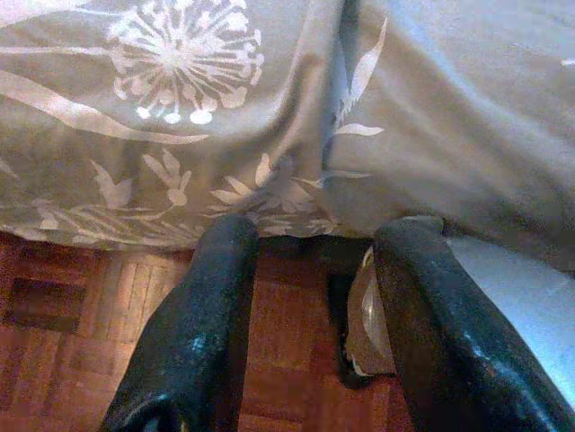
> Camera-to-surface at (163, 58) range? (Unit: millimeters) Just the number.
159
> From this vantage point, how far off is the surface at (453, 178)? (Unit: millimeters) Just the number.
171
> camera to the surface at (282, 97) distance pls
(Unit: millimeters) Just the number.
158
